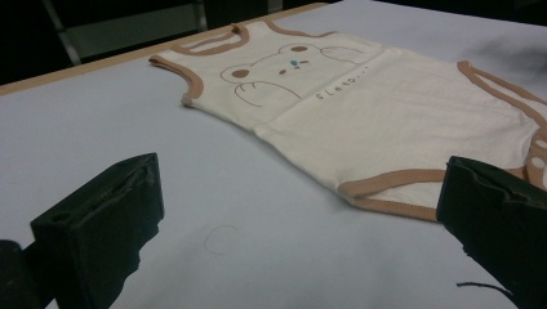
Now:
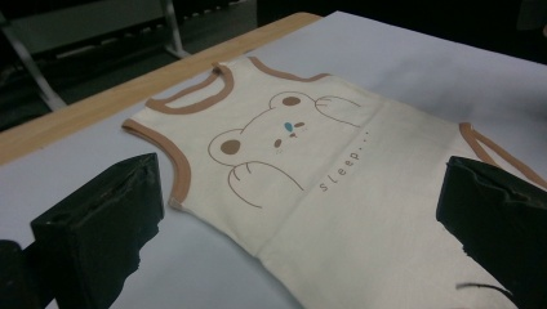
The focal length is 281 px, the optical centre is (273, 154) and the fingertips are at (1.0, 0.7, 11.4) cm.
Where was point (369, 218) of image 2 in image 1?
[359, 115]
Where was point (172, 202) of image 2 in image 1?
[185, 99]
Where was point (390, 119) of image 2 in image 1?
[389, 59]
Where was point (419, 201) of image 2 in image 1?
[409, 107]
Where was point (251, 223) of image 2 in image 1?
[251, 113]
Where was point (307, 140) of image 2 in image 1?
[309, 71]
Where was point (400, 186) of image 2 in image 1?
[392, 98]
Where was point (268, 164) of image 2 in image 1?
[272, 83]
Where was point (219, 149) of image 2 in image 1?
[230, 75]
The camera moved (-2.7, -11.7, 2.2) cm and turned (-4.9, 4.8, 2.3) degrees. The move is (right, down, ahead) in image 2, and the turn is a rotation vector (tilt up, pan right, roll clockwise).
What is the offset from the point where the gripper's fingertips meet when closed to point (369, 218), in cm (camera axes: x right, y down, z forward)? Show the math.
In image 1: (359, 115)
Lens distortion: small
Corrected for the turn = (359, 115) rotated by (4.9, -4.8, -2.3) degrees = (333, 88)
Parallax in y = 88 - 218 = -130 px
Pixels from centre = 88 - 154 = -66 px
Depth = (focal length * move down - pixels from centre * move ahead) / parallax = (281 * (-11.7) - (-66) * 2.2) / (-130) = (-3287.7 - (-145.2)) / (-130) = -3142.5 / (-130) = 24.2 cm
Right of the camera = (x - centre x) * depth / focal length = (369 - 273) * 24.2 / 281 = 8.3 cm
Down from the camera = (y - centre y) * depth / focal length = (218 - 154) * 24.2 / 281 = 5.5 cm
Offset = (right, down, depth) - fingertips = (8.3, 5.5, 24.2) - (1.0, 0.7, 11.4) = (7.3, 4.8, 12.8) cm
Would the fingertips close on that exact spot? no
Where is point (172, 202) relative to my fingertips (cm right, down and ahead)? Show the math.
In image 1: (185, 99)
Lens distortion: small
Corrected for the turn = (185, 99) rotated by (4.9, -4.8, -2.3) degrees = (153, 76)
Parallax in y = 76 - 202 = -126 px
Pixels from centre = 76 - 154 = -78 px
Depth = (focal length * move down - pixels from centre * move ahead) / parallax = (281 * (-11.7) - (-78) * 2.2) / (-126) = (-3287.7 - (-171.6)) / (-126) = -3116.1 / (-126) = 24.7 cm
Right of the camera = (x - centre x) * depth / focal length = (172 - 273) * 24.7 / 281 = -8.9 cm
Down from the camera = (y - centre y) * depth / focal length = (202 - 154) * 24.7 / 281 = 4.2 cm
Offset = (right, down, depth) - fingertips = (-8.9, 4.2, 24.7) - (1.0, 0.7, 11.4) = (-9.9, 3.5, 13.3) cm
Would the fingertips close on that exact spot? no
